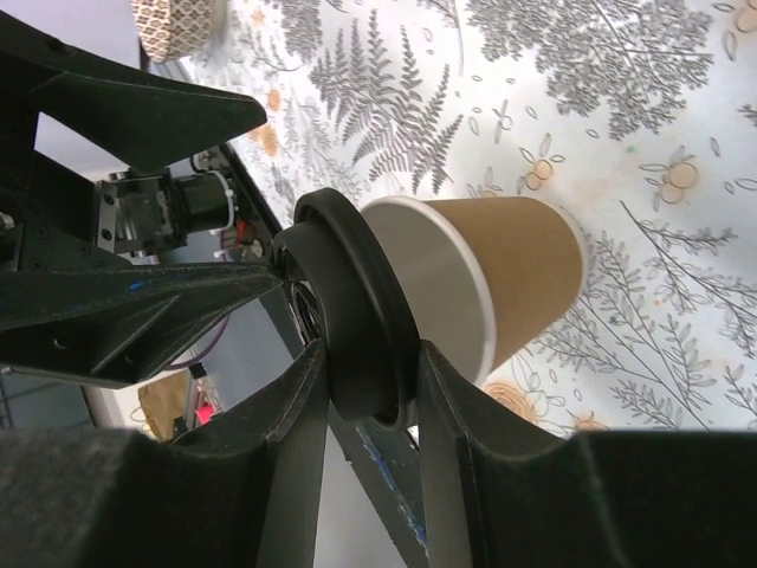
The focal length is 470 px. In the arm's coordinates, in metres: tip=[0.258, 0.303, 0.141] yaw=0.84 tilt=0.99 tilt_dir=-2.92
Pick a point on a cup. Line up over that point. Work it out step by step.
Cup: pixel (490, 269)
Going straight down, the gripper lands at: (563, 277)
Gap right in the image ~ 0.007 m, after correcting for the viewing angle (in raw pixels, the point is left of the landing spot)
Gap up in the image ~ 0.019 m
Image right, in the arm's axes = (cos(yaw), sin(yaw)) = (cos(0.84), sin(0.84)) = (0.667, 0.745)
Image up, in the arm's axes = (-sin(yaw), cos(yaw)) = (-0.745, 0.667)
Move = gap right * image right + gap up * image up = 0.007 * (0.667, 0.745) + 0.019 * (-0.745, 0.667) = (-0.009, 0.018) m
New position = tip + move = (0.258, 0.303) + (-0.009, 0.018) = (0.249, 0.321) m
Length of the move = sqrt((-0.009)**2 + 0.018**2) = 0.02012 m
Lined up before moving (within 0.02 m)? 0.02012 >= 0.02, so no
